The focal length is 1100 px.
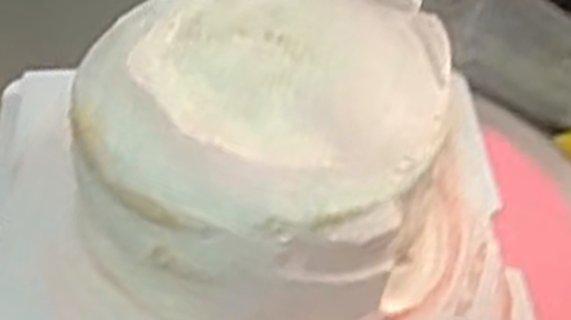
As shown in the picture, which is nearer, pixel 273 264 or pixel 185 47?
pixel 273 264

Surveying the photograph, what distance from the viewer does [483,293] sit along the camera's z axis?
18.13 inches

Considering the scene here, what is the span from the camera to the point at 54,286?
45.1cm

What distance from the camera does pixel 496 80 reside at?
2.370 ft

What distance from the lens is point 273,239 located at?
0.383 m

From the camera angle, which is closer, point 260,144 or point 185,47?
point 260,144

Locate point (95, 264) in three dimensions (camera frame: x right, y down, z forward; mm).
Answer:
(-78, 43, 447)

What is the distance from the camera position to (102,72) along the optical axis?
1.381 ft

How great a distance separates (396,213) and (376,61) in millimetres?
65

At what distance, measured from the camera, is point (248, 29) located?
0.442m

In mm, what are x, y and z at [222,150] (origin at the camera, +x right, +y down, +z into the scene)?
(-22, -3, 389)

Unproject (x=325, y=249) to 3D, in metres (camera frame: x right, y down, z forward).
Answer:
(0.014, 0.031, 0.390)

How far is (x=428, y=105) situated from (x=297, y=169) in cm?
6.1

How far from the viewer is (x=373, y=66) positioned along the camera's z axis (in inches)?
16.94

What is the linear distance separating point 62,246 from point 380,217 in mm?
144

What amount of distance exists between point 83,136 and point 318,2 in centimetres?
11.4

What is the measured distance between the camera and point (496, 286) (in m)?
0.465

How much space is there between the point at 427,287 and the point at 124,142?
0.447ft

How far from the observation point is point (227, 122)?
401 mm

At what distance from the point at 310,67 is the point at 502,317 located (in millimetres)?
126
